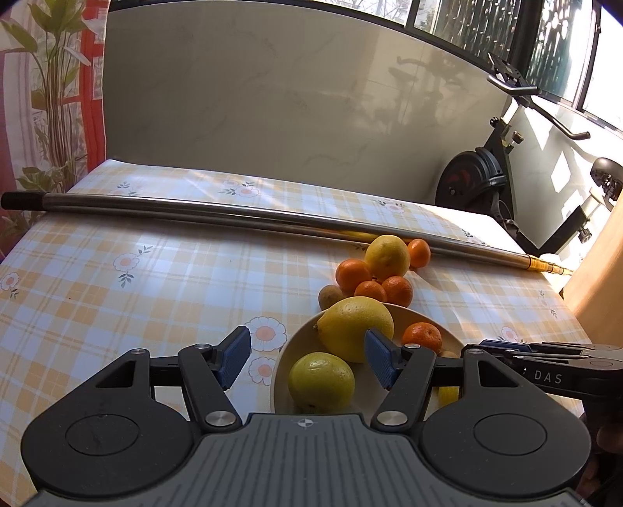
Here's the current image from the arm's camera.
The spot at pixel (334, 54) further away than the spot at pixel (330, 148)? no
Say whether the spot at pixel (146, 374) is located less than 4 centimeters from the camera that shot this. no
distance camera the spot at pixel (299, 392)
Use cm. Number only. 18.0
How far into the scene is the spot at pixel (541, 263), counting from the camera in cm? Number only. 43.8
How far into the scene is the spot at pixel (128, 151), counting from the camera in cm? Number only. 132.2
Say how far the spot at pixel (128, 151) is from the spot at pixel (334, 54). Use cm. Number only. 120.8
